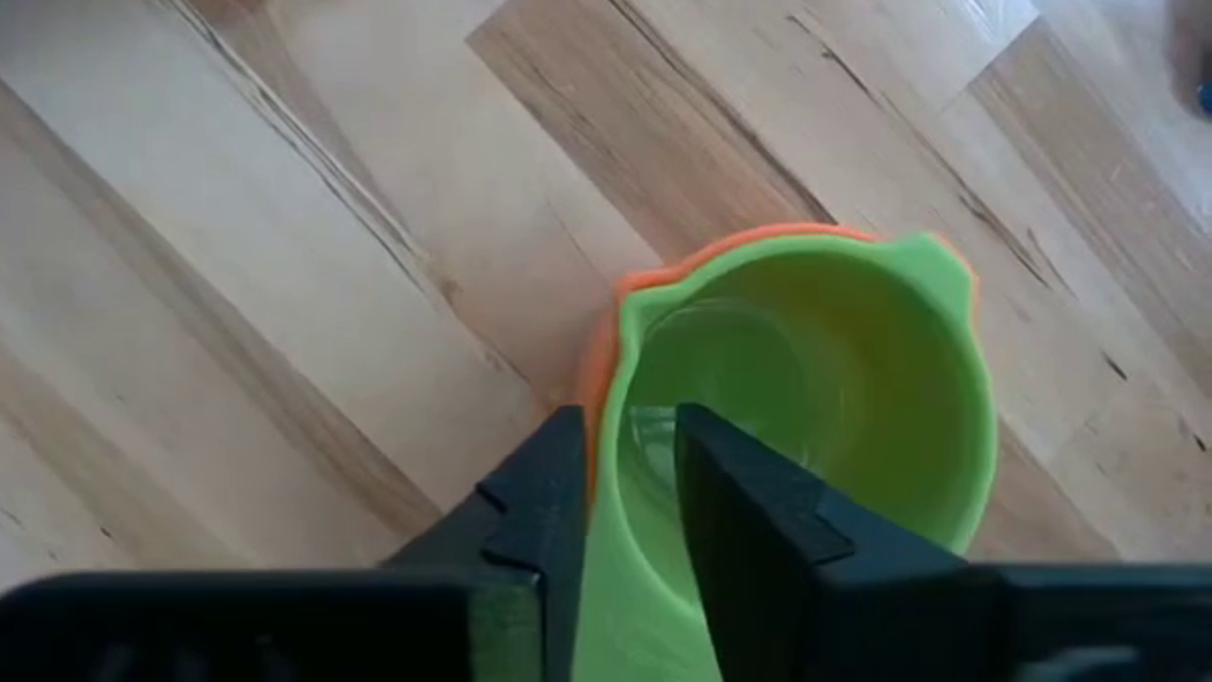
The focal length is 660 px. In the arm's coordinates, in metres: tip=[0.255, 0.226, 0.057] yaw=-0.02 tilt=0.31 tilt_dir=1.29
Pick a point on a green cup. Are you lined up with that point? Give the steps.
Green cup: pixel (809, 335)
Going straight down, the gripper lands at: (630, 421)
Error right in the picture: about 0.053 m
Error up in the picture: about 0.011 m
Picture right, in the arm's axes = (cos(yaw), sin(yaw)) = (cos(-0.02), sin(-0.02)) = (1.000, -0.020)
Picture up, in the arm's axes = (-sin(yaw), cos(yaw)) = (0.020, 1.000)
Move = error right * picture right + error up * picture up = 0.053 * (1.000, -0.020) + 0.011 * (0.020, 1.000) = (0.053, 0.010) m
New position = tip + move = (0.255, 0.226) + (0.053, 0.010) = (0.308, 0.236) m
Length of the move = sqrt(0.053^2 + 0.010^2) = 0.054 m
Lined up (within 0.02 m)? 0.054 >= 0.02, so no
